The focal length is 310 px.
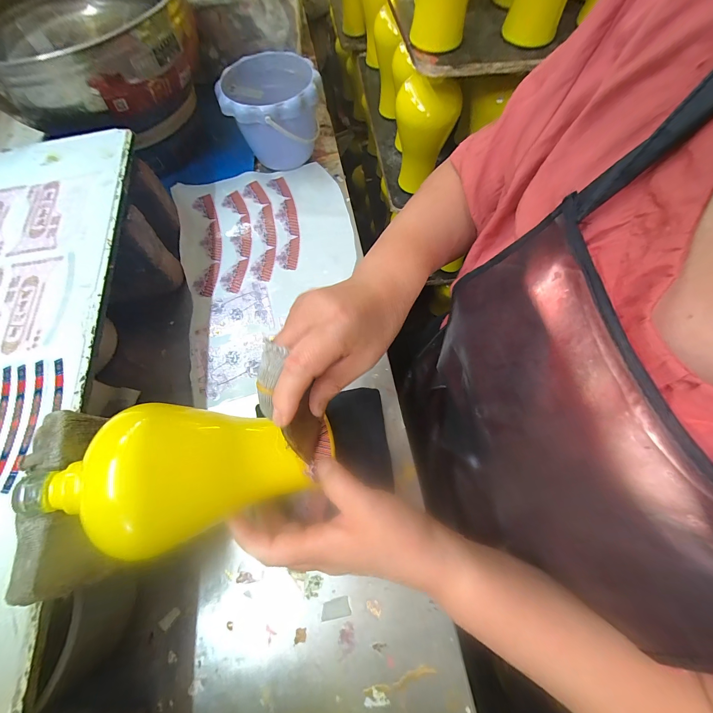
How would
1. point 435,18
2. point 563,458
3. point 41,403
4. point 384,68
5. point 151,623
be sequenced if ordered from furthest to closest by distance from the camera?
point 384,68
point 435,18
point 151,623
point 41,403
point 563,458

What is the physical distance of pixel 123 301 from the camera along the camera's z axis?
1.410ft

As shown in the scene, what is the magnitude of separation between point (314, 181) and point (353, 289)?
0.425 m

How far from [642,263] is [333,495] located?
23.2cm

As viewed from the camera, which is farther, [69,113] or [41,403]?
[69,113]

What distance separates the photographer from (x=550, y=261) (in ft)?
0.620

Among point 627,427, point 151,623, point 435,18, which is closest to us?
point 627,427

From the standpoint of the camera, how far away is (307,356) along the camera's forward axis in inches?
7.62

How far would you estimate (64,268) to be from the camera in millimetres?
313

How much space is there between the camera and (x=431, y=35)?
14.93 inches

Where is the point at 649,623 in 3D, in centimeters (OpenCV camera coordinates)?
(17.4, 15.8, 18.3)

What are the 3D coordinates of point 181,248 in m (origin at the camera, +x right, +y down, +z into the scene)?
(-0.264, -0.163, 0.465)

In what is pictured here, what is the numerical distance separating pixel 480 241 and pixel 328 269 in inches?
9.22

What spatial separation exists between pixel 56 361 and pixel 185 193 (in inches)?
14.63

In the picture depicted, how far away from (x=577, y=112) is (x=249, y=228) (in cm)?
44.0

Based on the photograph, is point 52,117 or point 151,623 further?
point 52,117

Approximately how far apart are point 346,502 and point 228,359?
10.56 inches

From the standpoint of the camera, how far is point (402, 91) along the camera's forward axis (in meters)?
0.491

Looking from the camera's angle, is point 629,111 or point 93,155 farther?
point 93,155

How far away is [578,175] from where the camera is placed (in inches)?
7.51

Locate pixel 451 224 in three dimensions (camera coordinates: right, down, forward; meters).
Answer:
(0.096, -0.133, 0.311)

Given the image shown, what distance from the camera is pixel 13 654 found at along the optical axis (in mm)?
198

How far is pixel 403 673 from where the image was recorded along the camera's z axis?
0.282m
